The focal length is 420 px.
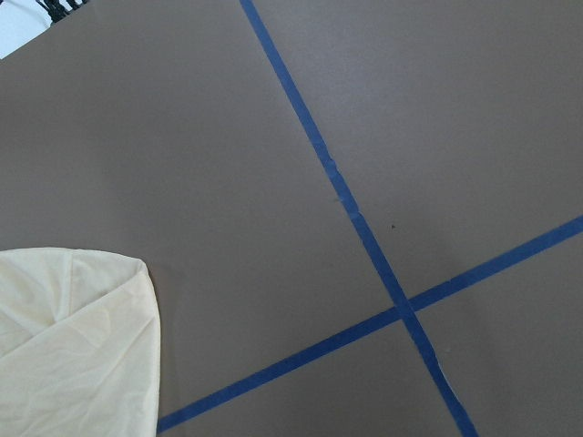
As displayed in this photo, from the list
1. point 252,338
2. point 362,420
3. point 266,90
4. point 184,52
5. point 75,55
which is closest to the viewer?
point 362,420

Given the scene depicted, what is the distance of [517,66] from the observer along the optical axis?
318mm

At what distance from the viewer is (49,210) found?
39.4 cm

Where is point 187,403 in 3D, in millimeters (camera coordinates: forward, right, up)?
(328, -82, -145)

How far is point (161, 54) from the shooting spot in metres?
0.397

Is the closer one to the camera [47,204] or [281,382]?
[281,382]

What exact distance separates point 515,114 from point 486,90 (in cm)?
2.8

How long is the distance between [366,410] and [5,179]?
39.5 centimetres

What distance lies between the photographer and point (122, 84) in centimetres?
40.2

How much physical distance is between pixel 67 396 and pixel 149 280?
11.5cm

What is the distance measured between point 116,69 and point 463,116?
1.047 ft

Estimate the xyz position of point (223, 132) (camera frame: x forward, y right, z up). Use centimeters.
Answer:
(36.6, -6.0, 7.4)

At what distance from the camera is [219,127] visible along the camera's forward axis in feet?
1.208

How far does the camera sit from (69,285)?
0.363 m

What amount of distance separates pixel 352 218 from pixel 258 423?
0.169 meters

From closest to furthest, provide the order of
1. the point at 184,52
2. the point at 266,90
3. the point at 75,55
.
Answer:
the point at 266,90 < the point at 184,52 < the point at 75,55

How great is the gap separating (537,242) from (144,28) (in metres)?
0.390

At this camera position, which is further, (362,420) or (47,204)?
(47,204)

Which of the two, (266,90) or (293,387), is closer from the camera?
(293,387)

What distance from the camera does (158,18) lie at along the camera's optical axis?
15.97 inches

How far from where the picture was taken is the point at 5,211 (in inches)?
16.00

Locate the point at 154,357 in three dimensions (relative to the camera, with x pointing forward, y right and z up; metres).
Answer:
(0.332, -0.109, -0.111)

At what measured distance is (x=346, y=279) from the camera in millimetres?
318
